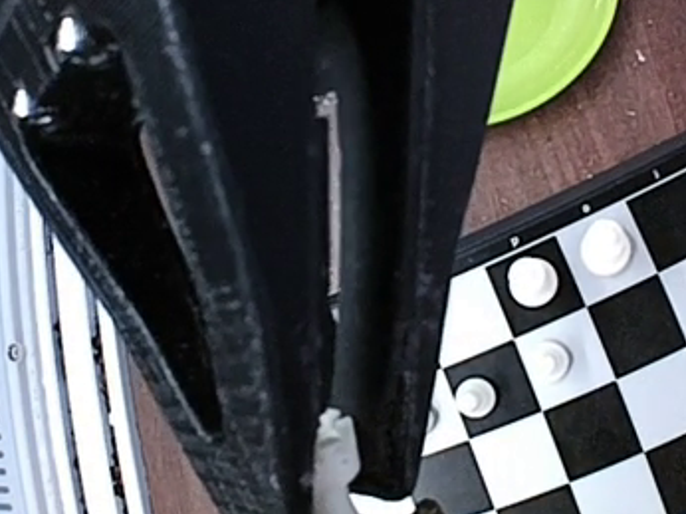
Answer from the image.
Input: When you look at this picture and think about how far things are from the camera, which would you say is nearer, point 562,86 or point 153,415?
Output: Point 562,86.
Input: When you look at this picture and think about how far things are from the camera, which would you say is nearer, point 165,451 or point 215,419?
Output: Point 215,419.
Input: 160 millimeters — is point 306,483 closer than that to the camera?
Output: Yes.
